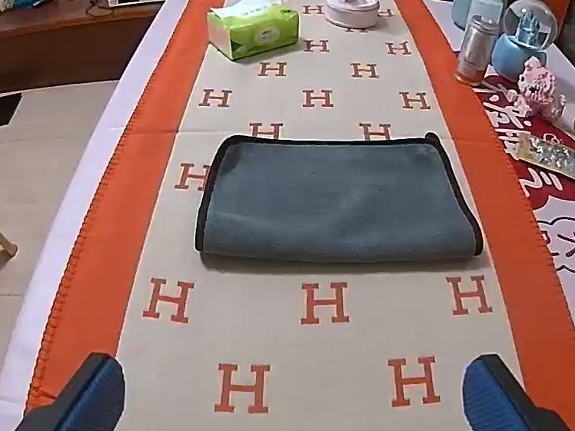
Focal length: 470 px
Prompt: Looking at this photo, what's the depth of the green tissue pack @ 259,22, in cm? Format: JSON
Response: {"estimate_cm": 72.4}

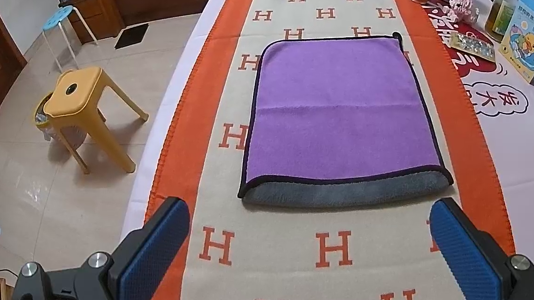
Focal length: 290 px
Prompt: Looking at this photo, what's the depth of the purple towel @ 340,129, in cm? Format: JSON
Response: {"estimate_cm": 43.9}

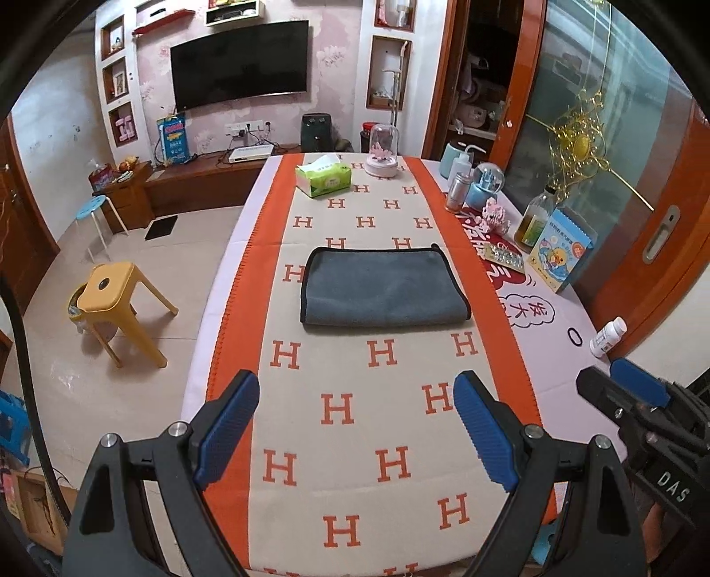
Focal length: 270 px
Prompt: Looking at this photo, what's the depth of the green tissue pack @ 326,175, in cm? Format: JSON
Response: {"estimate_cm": 67.8}

